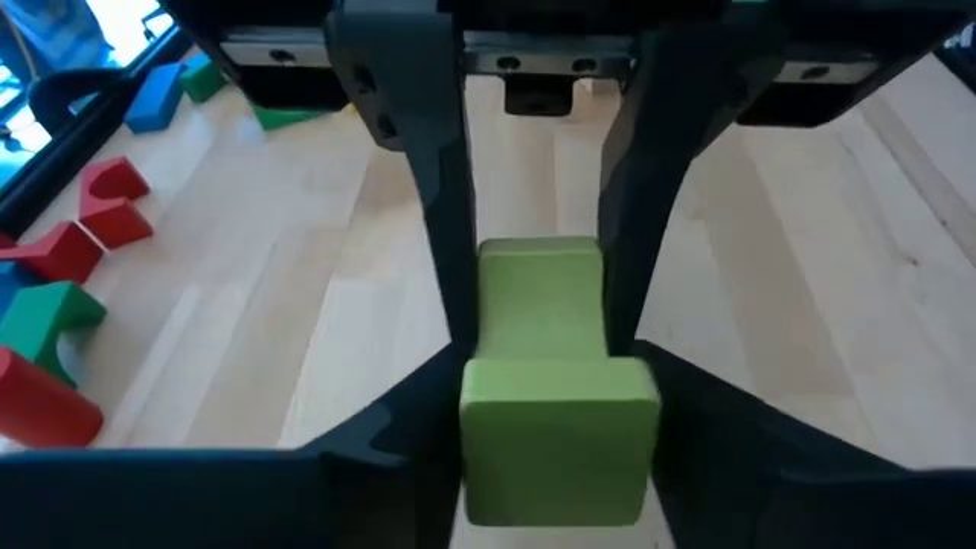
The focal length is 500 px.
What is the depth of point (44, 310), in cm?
26.0
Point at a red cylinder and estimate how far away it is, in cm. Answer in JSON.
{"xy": [49, 417], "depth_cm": 22.7}
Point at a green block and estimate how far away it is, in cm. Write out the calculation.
Position in the image: (202, 77)
Edges: (187, 63), (214, 94)
Size in the image = sqrt((214 - 187)^2 + (94 - 63)^2) = 41 px
Physical size ≈ 3.9 cm
Distance from the camera = focal length * physical size / size in the image = 500 * 3.9 / 41 = 47.6 cm
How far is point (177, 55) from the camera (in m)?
0.50
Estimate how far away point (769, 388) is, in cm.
24.0
